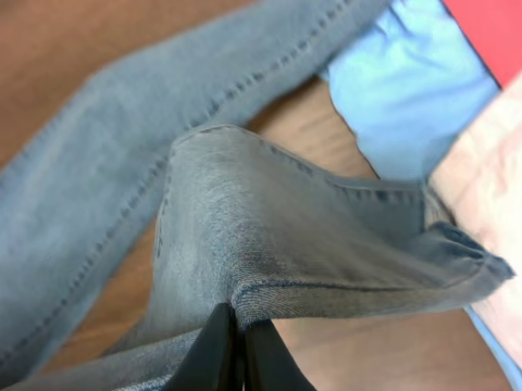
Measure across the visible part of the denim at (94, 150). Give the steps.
True size ≈ 14.9 cm
Edges: (58, 115), (156, 209)
Size in the image = √((156 − 58)² + (209 − 115)²) = 136 px
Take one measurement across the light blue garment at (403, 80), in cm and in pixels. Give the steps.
True size ≈ 11.5 cm
Edges: (362, 37), (456, 136)
Size in the image = √((456 − 362)² + (136 − 37)²) = 137 px
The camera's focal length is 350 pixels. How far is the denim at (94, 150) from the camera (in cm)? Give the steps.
Distance from the camera = focal length × true size ÷ size in the image = 350 × 14.9 ÷ 136 = 38.3 cm
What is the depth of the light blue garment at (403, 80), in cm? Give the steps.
Distance from the camera = focal length × true size ÷ size in the image = 350 × 11.5 ÷ 137 = 29.4 cm
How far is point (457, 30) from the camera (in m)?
0.279
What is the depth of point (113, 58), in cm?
36.4
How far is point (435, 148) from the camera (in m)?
0.291
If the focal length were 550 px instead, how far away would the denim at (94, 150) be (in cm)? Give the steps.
Distance from the camera = focal length × true size ÷ size in the image = 550 × 14.9 ÷ 136 = 60.3 cm
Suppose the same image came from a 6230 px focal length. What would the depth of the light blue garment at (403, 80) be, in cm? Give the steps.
Distance from the camera = focal length × true size ÷ size in the image = 6230 × 11.5 ÷ 137 = 523.0 cm
